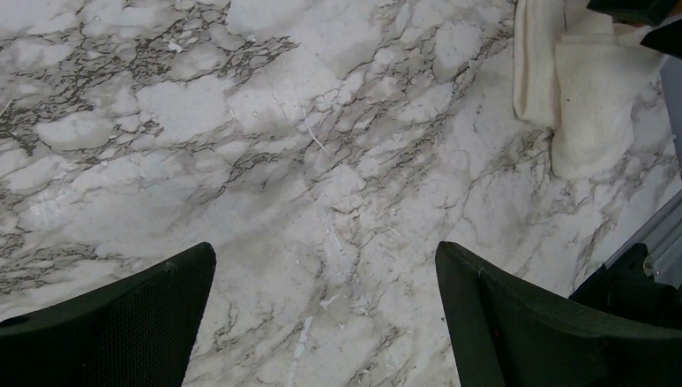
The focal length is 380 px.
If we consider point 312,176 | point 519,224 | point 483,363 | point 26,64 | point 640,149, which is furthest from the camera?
point 640,149

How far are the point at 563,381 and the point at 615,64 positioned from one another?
1.410 ft

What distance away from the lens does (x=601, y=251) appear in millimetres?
504

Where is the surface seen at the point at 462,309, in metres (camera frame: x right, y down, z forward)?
(0.038, 0.037, 0.119)

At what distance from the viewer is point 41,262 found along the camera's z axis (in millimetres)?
229

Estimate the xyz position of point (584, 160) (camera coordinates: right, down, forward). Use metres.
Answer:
(0.278, -0.038, 0.432)

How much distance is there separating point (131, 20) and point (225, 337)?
22.6 centimetres

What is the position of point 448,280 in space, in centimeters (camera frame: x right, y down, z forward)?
(3.8, 3.1, 13.4)

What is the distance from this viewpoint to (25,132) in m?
0.23

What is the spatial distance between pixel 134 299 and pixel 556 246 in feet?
1.58

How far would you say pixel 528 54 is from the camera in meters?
0.43

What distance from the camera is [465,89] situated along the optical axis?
388mm

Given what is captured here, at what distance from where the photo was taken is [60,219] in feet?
0.77

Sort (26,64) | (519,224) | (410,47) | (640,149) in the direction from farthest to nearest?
1. (640,149)
2. (519,224)
3. (410,47)
4. (26,64)

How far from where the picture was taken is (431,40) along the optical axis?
36.8 centimetres

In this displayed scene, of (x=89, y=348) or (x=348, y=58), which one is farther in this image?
(x=348, y=58)

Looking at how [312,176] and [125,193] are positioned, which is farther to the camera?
[312,176]

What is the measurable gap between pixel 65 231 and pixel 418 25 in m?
0.33

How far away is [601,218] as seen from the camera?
50.3 cm

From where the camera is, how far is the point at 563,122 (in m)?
0.43

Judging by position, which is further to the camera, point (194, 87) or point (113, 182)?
point (194, 87)

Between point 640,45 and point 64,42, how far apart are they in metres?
0.50

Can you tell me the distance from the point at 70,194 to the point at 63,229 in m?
0.02
